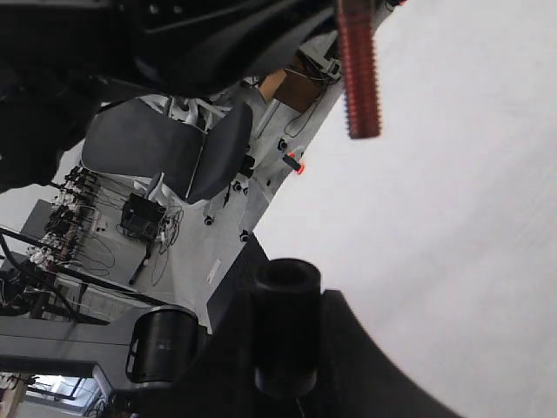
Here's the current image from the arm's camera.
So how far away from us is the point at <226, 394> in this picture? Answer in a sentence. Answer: Measured from the camera, the point at <226, 394> is 0.071 m away.
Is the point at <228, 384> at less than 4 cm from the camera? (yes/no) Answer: no
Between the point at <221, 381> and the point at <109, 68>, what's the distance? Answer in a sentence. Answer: A string stretched from the point at <221, 381> to the point at <109, 68> would measure 0.088 m.
